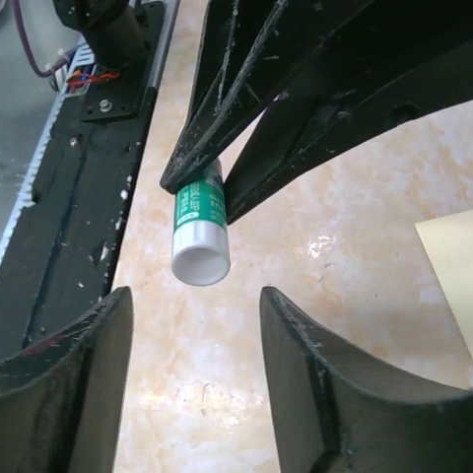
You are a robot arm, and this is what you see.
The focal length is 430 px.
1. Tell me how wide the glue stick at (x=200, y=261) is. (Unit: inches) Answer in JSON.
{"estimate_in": 0.7}
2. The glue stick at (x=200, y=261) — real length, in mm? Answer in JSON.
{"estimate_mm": 40}
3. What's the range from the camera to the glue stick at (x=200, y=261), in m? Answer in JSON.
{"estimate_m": 0.137}
